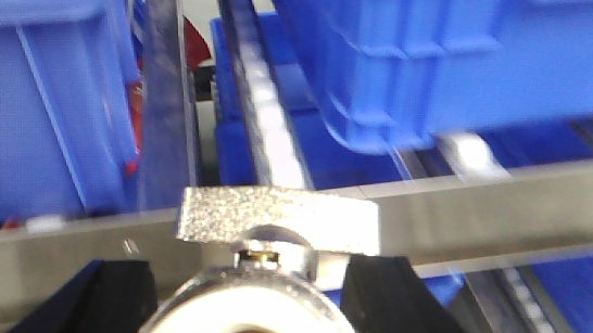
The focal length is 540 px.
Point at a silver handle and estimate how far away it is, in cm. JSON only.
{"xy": [279, 218], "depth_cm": 18.5}
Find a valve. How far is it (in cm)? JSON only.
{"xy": [230, 327], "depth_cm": 9.8}
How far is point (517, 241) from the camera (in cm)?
41.7
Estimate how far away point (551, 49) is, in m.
0.387
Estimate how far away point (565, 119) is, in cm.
45.5
